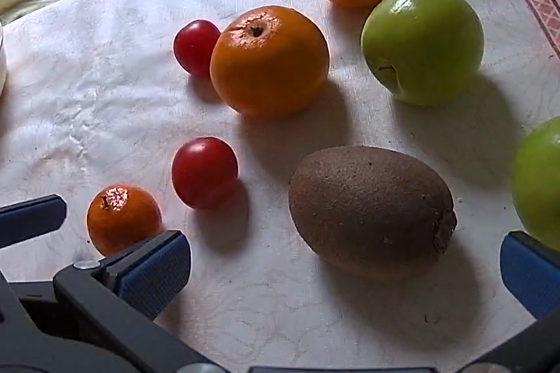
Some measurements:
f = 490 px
Using clock directions with 12 straight ahead, is the white cloth at 107,111 nearer 9 o'clock or 3 o'clock for someone in front of the camera facing it?
Answer: 3 o'clock
Which half of the photo, left or right, would you crop off to keep the kiwi?
Answer: left
